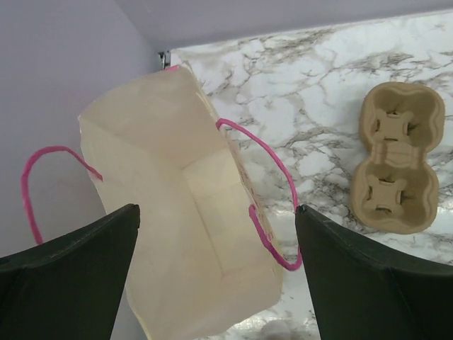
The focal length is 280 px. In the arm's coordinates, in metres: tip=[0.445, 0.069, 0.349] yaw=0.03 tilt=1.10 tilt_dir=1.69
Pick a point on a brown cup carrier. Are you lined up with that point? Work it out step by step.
Brown cup carrier: at (395, 184)
Spot straight below the gripper: (261, 225)
Offset right in the image: about 0.206 m
Offset up in the image: about 0.057 m
Image right, in the arm's axes = (cos(yaw), sin(yaw)) = (cos(0.03), sin(0.03)) = (1.000, 0.030)
Image up, in the arm's axes = (-sin(yaw), cos(yaw)) = (-0.030, 1.000)
Move = offset right * image right + offset up * image up = 0.206 * (1.000, 0.030) + 0.057 * (-0.030, 1.000) = (0.204, 0.063) m
New position = tip + move = (0.445, 0.069) + (0.204, 0.063) = (0.649, 0.132) m
Length of the move = sqrt(0.204^2 + 0.063^2) = 0.214 m
Lined up (within 0.02 m)? 0.214 >= 0.02, so no
